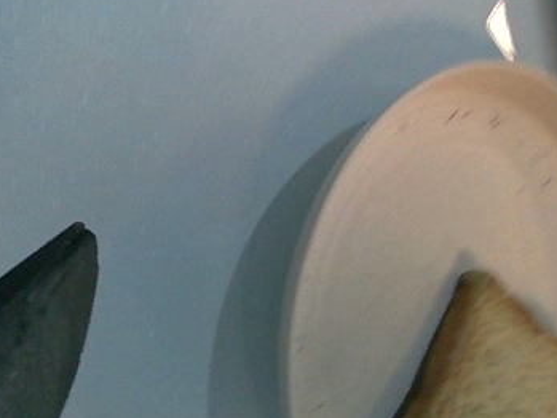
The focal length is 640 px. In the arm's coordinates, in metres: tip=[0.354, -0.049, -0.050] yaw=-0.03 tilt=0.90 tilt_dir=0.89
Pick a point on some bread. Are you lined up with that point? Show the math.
Bread: pixel (509, 409)
Where the gripper would land, going straight down: (81, 225)
Offset right in the picture ≈ 0.162 m
Offset up in the picture ≈ -0.070 m
Picture right, in the arm's axes = (cos(yaw), sin(yaw)) = (cos(-0.03), sin(-0.03)) = (1.000, -0.030)
Picture up, in the arm's axes = (-sin(yaw), cos(yaw)) = (0.030, 1.000)
Move = offset right × picture right + offset up × picture up = 0.162 × (1.000, -0.030) + (-0.070) × (0.030, 1.000) = (0.160, -0.075) m
New position = tip + move = (0.354, -0.049) + (0.160, -0.075) = (0.514, -0.124) m
Length of the move = √(0.160² + (-0.075)²) = 0.177 m
Lined up (within 0.02 m)? 0.177 ≥ 0.02, so no
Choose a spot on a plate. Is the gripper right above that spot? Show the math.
Plate: pixel (489, 169)
Where the gripper would land, going straight down: (81, 225)
Offset right in the picture ≈ 0.185 m
Offset up in the picture ≈ 0.027 m
Picture right, in the arm's axes = (cos(yaw), sin(yaw)) = (cos(-0.03), sin(-0.03)) = (1.000, -0.030)
Picture up, in the arm's axes = (-sin(yaw), cos(yaw)) = (0.030, 1.000)
Move = offset right × picture right + offset up × picture up = 0.185 × (1.000, -0.030) + 0.027 × (0.030, 1.000) = (0.186, 0.021) m
New position = tip + move = (0.354, -0.049) + (0.186, 0.021) = (0.540, -0.028) m
Length of the move = √(0.186² + 0.021²) = 0.187 m
Lined up (within 0.02 m)? 0.187 ≥ 0.02, so no
